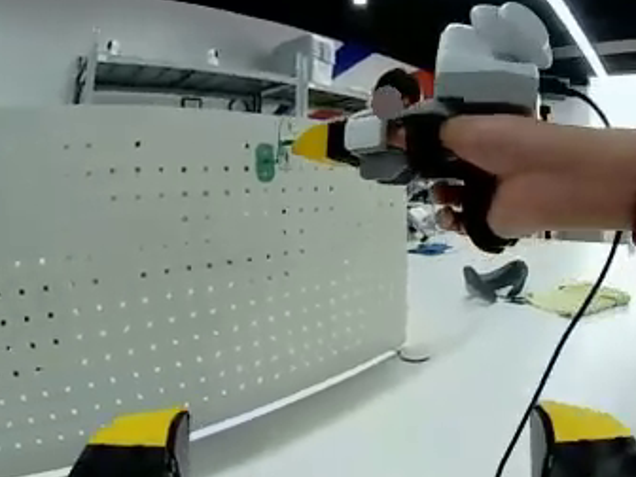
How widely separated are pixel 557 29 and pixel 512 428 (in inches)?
199.60

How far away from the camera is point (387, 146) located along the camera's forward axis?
246mm

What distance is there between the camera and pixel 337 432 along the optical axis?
440 mm

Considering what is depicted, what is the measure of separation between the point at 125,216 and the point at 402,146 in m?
0.273

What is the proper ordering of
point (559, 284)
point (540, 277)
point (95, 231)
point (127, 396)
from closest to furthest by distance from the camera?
point (95, 231)
point (127, 396)
point (559, 284)
point (540, 277)

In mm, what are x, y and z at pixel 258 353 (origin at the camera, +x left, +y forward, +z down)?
(75, 480, 142)

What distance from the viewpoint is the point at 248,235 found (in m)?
0.459

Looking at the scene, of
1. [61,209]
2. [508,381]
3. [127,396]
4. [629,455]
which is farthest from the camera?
[508,381]

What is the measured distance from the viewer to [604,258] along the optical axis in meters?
1.294

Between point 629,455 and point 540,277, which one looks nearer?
point 629,455

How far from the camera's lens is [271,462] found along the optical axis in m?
0.383

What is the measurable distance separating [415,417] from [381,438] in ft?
0.203

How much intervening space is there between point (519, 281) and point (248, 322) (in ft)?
2.422

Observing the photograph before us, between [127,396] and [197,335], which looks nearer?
[127,396]

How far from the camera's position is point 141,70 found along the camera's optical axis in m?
2.134

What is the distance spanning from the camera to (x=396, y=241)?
64.0cm

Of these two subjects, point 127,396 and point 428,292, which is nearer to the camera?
point 127,396

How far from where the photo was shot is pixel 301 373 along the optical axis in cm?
52.9

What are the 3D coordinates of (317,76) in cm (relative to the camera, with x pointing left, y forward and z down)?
(2.3, 302.9, -129.2)

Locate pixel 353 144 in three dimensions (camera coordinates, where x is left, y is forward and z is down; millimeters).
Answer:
(-22, 255, -61)

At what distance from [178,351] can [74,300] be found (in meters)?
0.129

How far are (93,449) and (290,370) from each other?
1.492ft

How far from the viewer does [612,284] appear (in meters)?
0.927
